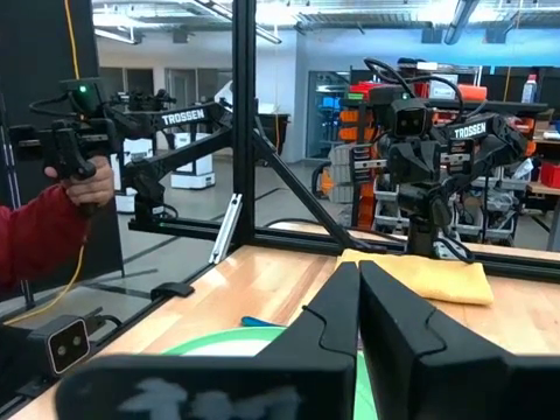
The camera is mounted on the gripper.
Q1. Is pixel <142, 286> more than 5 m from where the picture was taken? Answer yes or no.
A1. No.

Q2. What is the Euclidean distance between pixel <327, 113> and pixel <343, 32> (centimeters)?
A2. 110.3

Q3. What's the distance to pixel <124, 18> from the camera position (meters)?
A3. 5.233

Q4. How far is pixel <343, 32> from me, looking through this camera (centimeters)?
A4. 506.4

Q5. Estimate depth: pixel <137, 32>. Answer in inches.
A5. 207.7

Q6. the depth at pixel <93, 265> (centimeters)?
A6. 248.8

